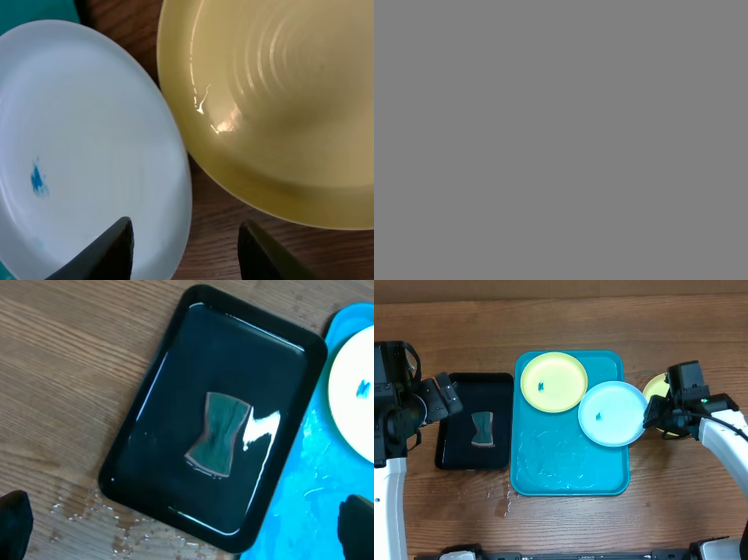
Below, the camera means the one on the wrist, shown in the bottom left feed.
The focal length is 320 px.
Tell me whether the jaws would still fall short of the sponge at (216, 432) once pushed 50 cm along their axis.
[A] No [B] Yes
[A]
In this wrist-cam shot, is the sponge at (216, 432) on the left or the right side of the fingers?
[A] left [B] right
[B]
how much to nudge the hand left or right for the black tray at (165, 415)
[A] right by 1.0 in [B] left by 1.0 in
[B]
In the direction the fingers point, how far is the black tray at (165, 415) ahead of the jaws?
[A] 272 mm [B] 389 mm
[A]
